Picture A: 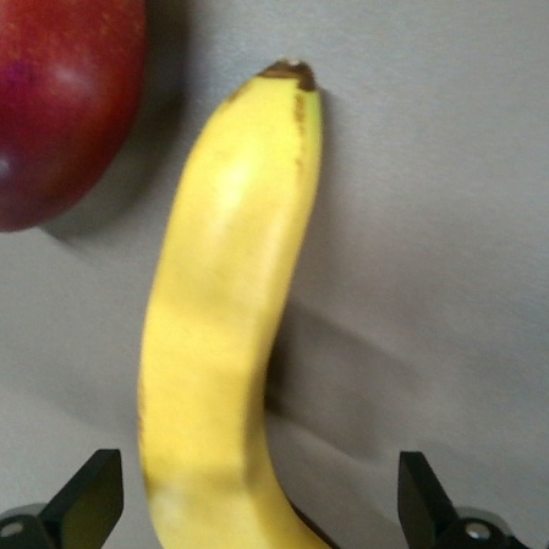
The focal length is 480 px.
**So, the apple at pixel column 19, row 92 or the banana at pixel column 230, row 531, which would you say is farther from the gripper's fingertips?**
the apple

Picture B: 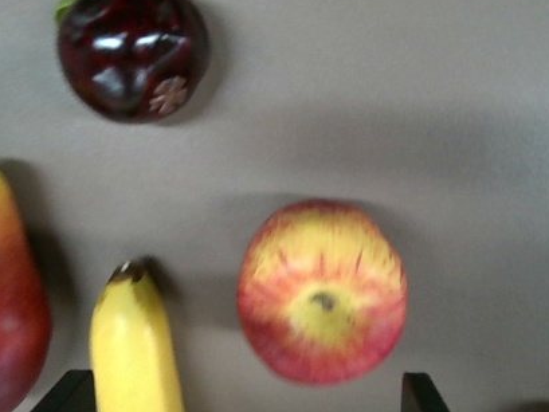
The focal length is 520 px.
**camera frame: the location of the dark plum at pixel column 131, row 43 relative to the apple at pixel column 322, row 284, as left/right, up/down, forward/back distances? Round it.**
left 0.07 m, then up 0.09 m, then back 0.00 m

